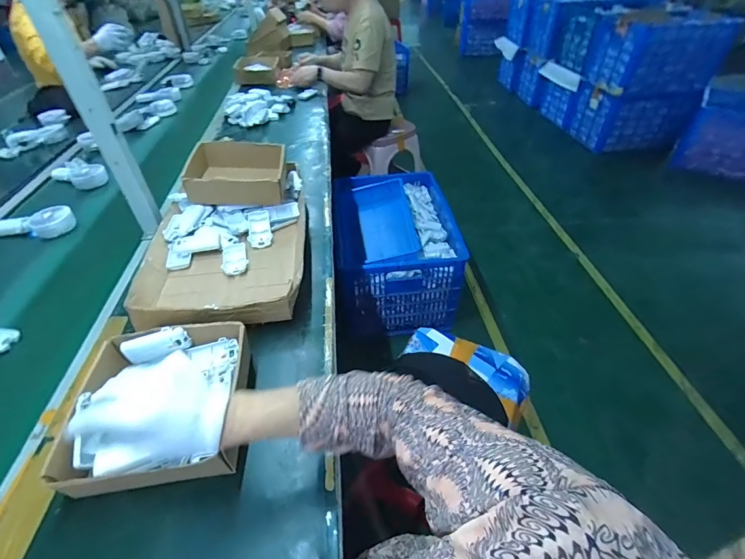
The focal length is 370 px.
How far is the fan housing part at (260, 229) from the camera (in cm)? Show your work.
Endpoints: (260, 209), (260, 249)
Actual size ≈ 8.9 cm
Apparent size = 249 - 209 = 40 px
Distance = focal length * actual size / apparent size = 370 * 8.9 / 40 = 82.3 cm
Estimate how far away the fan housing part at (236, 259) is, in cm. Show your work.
Endpoints: (234, 242), (234, 276)
Actual size ≈ 7.2 cm
Apparent size = 276 - 242 = 34 px
Distance = focal length * actual size / apparent size = 370 * 7.2 / 34 = 78.4 cm
